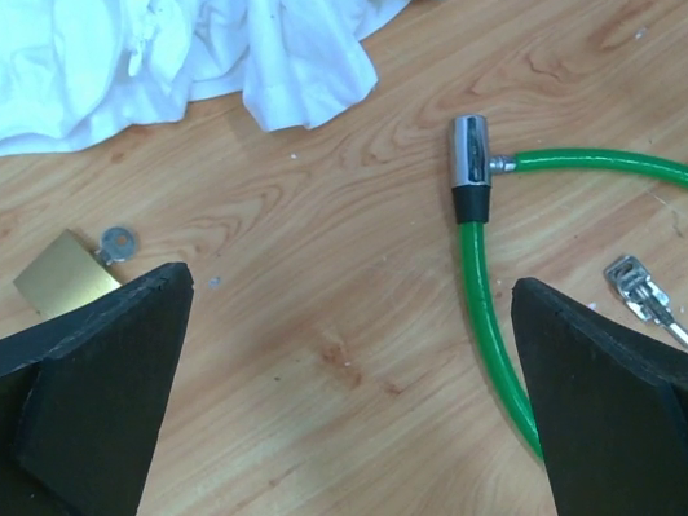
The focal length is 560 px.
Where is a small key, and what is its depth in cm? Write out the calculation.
Location: (119, 241)
Edge pixels: (96, 251), (135, 239)
Size in pixels = sqrt((135 - 96)^2 + (251 - 239)^2) = 41 px
Physical size: about 2.2 cm
Distance from the camera = focal length * physical size / size in pixels = 560 * 2.2 / 41 = 30.0 cm
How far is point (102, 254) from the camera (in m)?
0.306
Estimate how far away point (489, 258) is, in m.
0.306
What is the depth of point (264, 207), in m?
0.315
